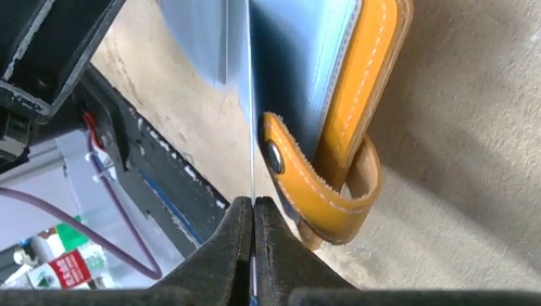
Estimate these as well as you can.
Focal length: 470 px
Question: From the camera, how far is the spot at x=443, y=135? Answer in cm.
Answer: roughly 13.1 cm

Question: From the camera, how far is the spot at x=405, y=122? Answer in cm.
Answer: roughly 14.0 cm

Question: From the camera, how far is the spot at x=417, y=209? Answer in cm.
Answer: roughly 15.1 cm

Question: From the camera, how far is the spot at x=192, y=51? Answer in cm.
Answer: roughly 20.9 cm

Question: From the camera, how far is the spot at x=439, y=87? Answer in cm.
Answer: roughly 12.5 cm

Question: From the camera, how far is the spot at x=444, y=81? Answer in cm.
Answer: roughly 12.3 cm

